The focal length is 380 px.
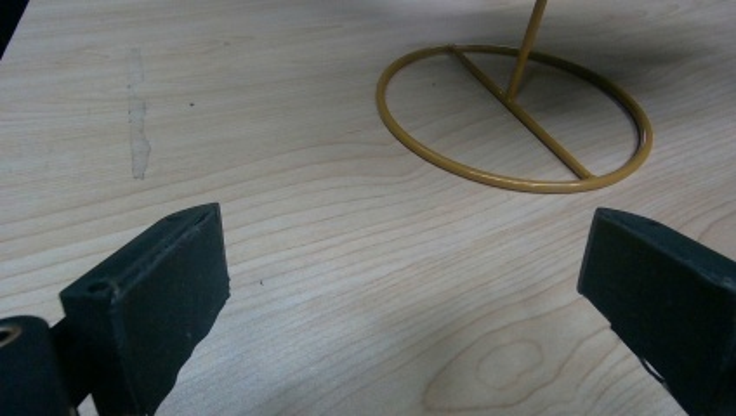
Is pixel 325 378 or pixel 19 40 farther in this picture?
pixel 19 40

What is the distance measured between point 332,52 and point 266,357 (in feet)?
0.746

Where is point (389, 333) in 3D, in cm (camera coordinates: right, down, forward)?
(0.7, 4.2, 12.7)

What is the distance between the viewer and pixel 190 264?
74 mm

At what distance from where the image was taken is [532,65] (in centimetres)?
27.7

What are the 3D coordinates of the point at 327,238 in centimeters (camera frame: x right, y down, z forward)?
(-1.7, 1.2, 15.5)

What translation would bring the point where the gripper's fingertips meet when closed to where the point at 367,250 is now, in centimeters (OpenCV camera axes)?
(-1.0, 0.9, 3.8)

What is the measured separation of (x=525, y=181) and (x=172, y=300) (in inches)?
6.26

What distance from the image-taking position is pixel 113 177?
175 millimetres

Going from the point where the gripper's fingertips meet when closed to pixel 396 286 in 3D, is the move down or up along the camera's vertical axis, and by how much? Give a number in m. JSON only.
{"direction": "down", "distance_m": 0.022}

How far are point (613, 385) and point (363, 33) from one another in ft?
0.930

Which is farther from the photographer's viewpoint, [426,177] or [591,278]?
[426,177]

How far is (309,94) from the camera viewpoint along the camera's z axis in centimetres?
23.5

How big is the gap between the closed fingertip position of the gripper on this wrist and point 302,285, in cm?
4.7

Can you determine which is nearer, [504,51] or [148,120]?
[148,120]

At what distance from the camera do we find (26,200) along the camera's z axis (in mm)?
162

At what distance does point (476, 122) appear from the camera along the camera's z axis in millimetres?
220

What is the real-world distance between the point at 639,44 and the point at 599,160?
0.621 ft

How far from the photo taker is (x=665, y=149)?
0.207 metres

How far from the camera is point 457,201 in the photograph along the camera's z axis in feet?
0.566

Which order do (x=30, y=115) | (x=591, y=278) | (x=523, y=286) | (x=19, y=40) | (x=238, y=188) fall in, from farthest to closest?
(x=19, y=40) > (x=30, y=115) > (x=238, y=188) > (x=523, y=286) > (x=591, y=278)

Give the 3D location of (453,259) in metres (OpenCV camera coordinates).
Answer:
(0.034, 0.020, 0.150)

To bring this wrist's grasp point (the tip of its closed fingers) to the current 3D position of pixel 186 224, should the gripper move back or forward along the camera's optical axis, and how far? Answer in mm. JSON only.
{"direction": "back", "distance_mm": 38}

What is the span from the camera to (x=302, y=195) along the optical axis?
172mm

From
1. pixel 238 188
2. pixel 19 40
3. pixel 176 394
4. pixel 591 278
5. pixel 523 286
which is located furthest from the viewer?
pixel 19 40

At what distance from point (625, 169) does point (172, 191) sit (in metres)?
0.220

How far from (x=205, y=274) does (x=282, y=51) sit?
9.37 inches
